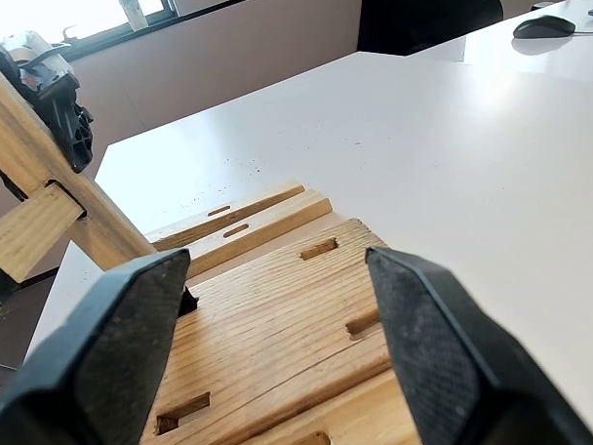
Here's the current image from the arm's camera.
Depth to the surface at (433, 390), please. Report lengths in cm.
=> ~6.4 centimeters.
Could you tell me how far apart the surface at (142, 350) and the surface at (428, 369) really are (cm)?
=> ~6.7 centimeters.
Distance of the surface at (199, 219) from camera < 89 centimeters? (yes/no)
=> Yes.
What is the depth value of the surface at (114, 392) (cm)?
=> ~5.9 centimeters.
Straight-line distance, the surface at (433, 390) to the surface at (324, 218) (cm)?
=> ~26.8 centimeters.
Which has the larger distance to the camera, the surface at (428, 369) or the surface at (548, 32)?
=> The surface at (548, 32).
